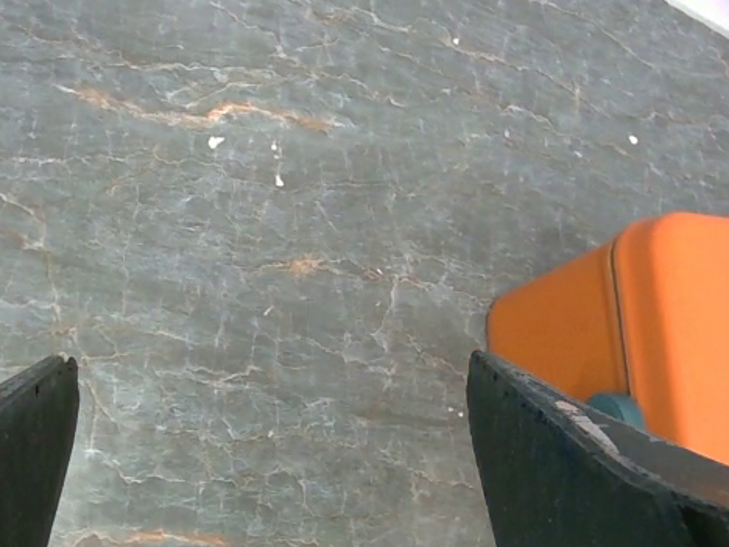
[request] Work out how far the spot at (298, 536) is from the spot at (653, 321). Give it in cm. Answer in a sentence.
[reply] The real-world distance between the spot at (298, 536) and the spot at (653, 321) is approximately 21.3 centimeters.
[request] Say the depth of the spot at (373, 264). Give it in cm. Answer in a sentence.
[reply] From the look of it, the spot at (373, 264) is 43.5 centimeters from the camera.
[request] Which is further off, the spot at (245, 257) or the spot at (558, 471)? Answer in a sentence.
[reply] Between the spot at (245, 257) and the spot at (558, 471), the more distant from the lens is the spot at (245, 257).
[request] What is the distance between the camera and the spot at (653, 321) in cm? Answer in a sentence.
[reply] The estimated depth of the spot at (653, 321) from the camera is 31.2 centimeters.
